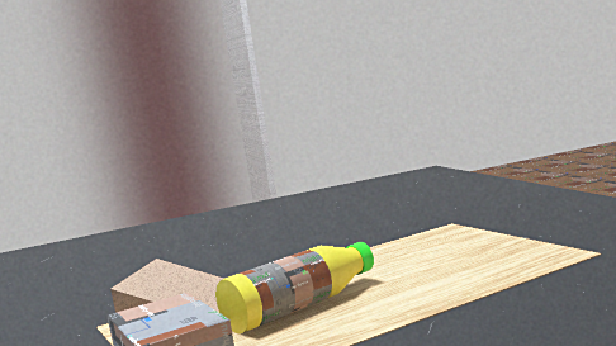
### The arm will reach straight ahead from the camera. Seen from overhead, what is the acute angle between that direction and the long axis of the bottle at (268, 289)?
53°

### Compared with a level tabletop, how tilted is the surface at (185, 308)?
0°

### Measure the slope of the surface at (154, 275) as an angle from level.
21°

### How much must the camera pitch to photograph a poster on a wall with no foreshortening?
8°

